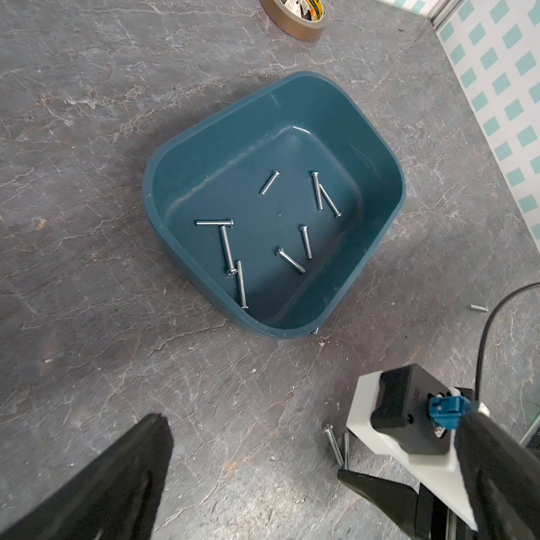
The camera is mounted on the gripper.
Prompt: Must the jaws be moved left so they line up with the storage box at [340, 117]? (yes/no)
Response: No.

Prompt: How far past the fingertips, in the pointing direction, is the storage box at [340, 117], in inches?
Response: About 12.0 in, forward only.

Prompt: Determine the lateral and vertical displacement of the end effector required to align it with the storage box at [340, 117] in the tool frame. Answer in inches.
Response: Go 1.4 in to the right and 2.8 in up.

